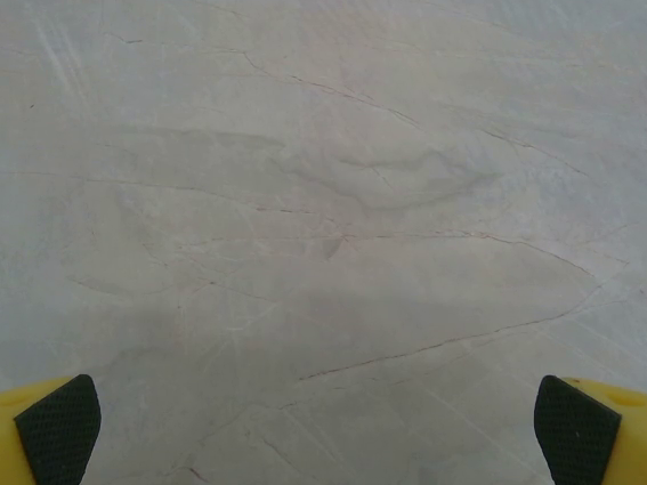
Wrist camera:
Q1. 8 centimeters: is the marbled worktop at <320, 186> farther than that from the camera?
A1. Yes.

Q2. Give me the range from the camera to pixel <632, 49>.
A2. 26.6 centimeters.

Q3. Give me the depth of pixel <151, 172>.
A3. 19.4 centimeters.

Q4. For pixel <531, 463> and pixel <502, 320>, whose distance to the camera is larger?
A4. Pixel <502, 320>.

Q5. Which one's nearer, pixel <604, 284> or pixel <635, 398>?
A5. Pixel <635, 398>.

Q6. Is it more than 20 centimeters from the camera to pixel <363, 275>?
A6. No.

